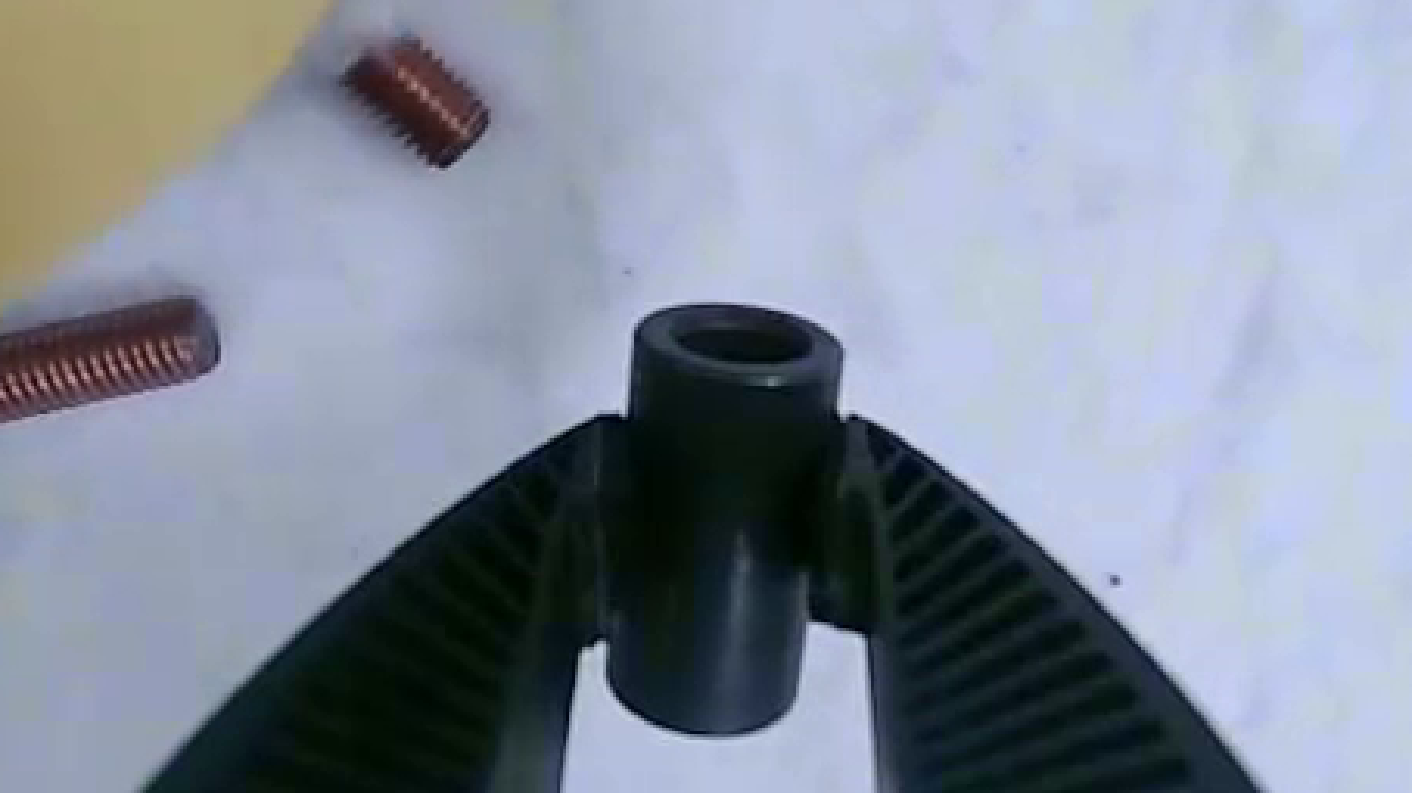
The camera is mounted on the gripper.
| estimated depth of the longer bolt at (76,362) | 6.0 in |
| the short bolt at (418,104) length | 0.6 in |
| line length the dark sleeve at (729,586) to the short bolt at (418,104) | 2.4 in |
